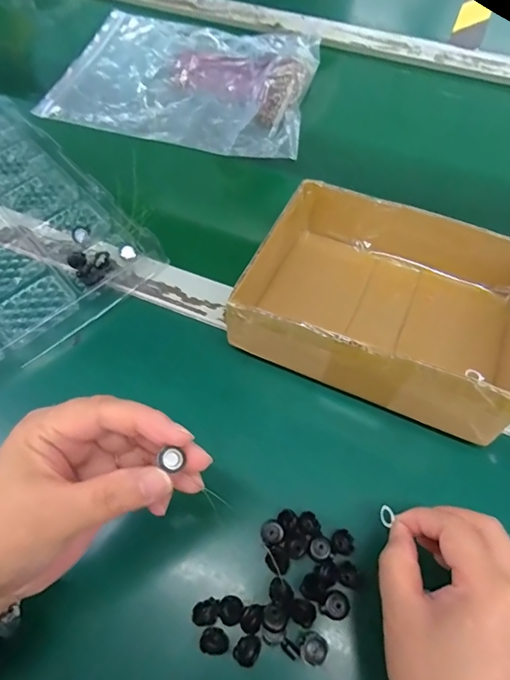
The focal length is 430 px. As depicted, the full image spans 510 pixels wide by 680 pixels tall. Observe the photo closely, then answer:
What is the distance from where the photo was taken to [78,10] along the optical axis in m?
0.77

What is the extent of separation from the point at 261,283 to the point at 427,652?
0.876 ft

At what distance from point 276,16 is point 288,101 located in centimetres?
22.3

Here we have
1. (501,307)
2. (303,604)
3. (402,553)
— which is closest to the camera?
(402,553)

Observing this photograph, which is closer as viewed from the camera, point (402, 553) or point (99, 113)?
point (402, 553)

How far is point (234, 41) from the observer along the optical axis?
583 mm

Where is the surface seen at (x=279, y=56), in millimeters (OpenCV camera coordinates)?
(30, -336, 536)

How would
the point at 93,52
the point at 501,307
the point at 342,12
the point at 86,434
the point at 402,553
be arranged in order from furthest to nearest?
1. the point at 342,12
2. the point at 93,52
3. the point at 501,307
4. the point at 402,553
5. the point at 86,434

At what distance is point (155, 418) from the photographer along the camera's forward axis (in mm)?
190

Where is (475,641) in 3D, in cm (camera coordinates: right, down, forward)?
(9.6, 13.2, 18.0)

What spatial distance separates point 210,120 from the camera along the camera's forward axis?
51.8 cm

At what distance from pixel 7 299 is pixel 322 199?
0.29 meters

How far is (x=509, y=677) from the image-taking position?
0.579 feet

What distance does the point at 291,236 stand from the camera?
393 millimetres

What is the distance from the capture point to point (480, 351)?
0.34m

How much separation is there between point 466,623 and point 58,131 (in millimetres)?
601

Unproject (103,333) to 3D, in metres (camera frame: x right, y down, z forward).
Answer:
(-0.129, -0.005, 0.369)

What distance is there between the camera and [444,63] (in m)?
0.56

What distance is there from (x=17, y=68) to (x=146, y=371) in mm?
1315

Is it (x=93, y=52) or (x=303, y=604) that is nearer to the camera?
(x=303, y=604)

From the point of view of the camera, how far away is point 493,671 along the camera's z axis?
0.575ft

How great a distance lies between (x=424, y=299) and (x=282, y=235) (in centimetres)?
13.4

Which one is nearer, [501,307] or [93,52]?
[501,307]
